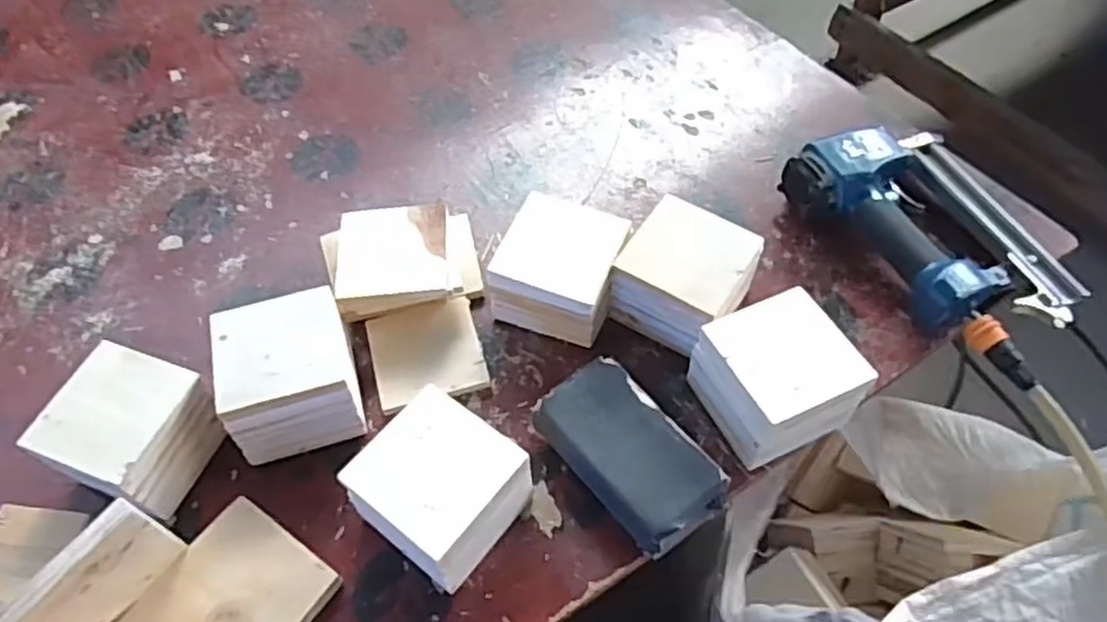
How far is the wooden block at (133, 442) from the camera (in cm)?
55.1
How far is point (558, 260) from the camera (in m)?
0.588
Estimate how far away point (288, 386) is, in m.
0.529
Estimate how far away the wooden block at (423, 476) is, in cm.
51.9
